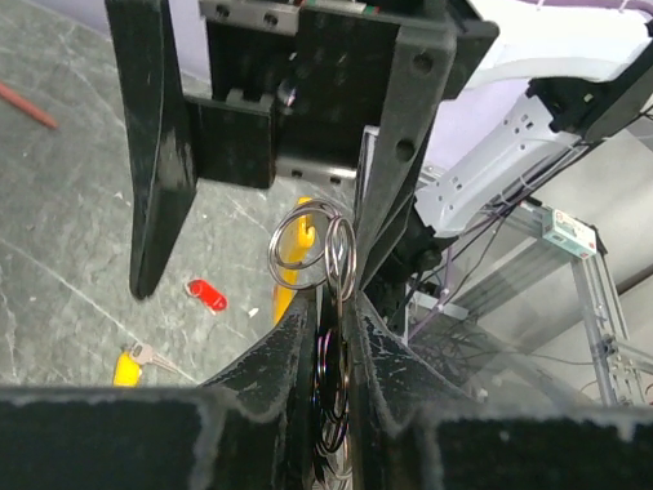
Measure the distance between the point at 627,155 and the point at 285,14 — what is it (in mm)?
1083

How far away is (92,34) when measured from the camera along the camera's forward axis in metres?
0.76

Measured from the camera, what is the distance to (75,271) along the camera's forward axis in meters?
0.56

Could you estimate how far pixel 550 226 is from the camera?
98.9 centimetres

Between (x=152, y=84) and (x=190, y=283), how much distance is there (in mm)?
440

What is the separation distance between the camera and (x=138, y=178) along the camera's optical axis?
20.1 centimetres

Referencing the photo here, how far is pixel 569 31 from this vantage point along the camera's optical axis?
0.36m

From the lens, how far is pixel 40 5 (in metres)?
0.75

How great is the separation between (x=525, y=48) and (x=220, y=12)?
240 millimetres

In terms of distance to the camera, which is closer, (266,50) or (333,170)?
(266,50)

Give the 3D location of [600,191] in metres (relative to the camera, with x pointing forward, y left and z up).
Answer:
(1.137, -0.631, 0.123)

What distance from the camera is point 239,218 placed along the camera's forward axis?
696mm

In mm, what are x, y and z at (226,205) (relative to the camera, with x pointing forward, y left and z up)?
(697, 137, 54)

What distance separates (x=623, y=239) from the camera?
4.168ft

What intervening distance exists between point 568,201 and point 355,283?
1.17 meters

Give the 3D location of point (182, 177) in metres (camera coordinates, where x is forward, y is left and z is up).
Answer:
(0.229, 0.065, 0.031)

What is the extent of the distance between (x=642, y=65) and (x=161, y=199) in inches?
15.99

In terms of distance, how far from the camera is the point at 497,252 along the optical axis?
3.853ft

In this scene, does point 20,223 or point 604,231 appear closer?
point 20,223

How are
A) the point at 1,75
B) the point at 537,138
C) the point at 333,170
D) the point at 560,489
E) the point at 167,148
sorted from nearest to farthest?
the point at 560,489 → the point at 167,148 → the point at 333,170 → the point at 537,138 → the point at 1,75

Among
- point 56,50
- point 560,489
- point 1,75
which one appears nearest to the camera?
point 560,489

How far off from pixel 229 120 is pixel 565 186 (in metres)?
1.08
